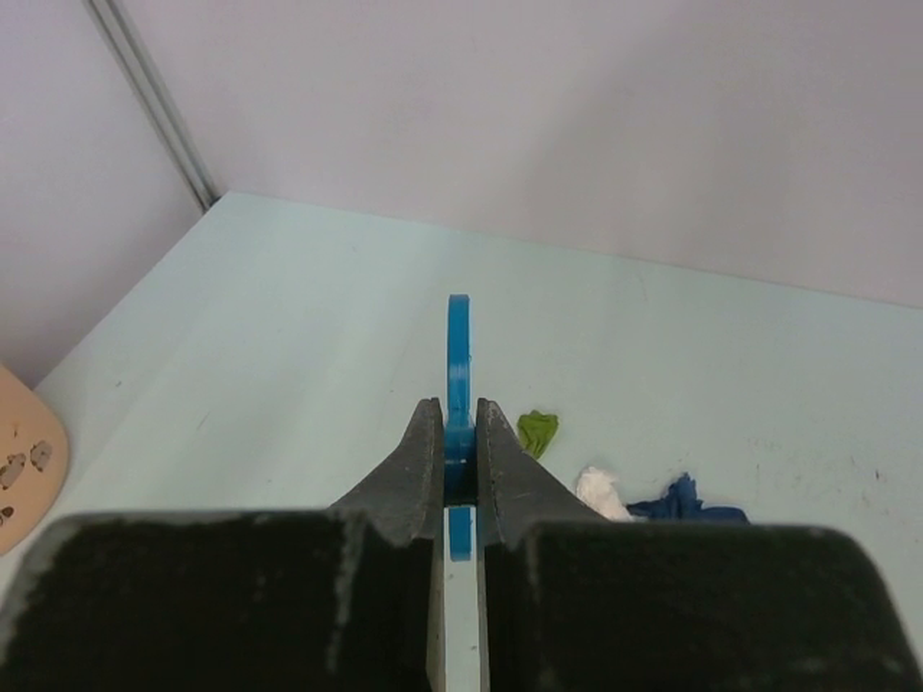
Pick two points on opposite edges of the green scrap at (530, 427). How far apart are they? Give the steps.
Physical span ≈ 3.9 cm
Edges: (518, 420), (550, 439)
Apparent span = √((550 − 518)² + (439 − 420)²) = 37 px
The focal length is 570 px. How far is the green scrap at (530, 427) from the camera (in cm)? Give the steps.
Depth = focal length × physical span / apparent span = 570 × 3.9 / 37 = 60.1 cm
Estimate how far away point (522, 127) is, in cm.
65.1
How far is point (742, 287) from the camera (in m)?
0.679
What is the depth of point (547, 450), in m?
0.566
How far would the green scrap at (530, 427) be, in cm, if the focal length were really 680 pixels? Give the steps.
Depth = focal length × physical span / apparent span = 680 × 3.9 / 37 = 71.7 cm
